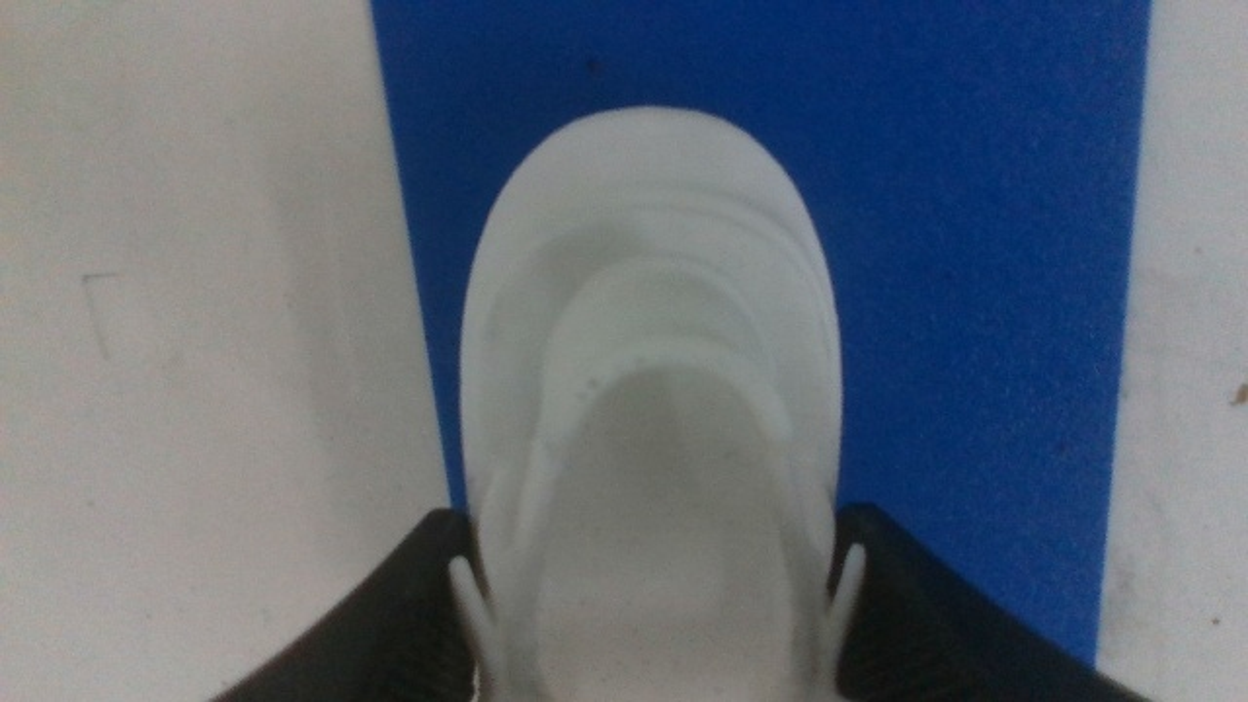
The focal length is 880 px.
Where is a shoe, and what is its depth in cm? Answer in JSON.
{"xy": [652, 348], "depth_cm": 11.8}
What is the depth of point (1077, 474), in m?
0.13
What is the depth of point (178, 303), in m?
0.15
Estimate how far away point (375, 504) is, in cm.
15.7
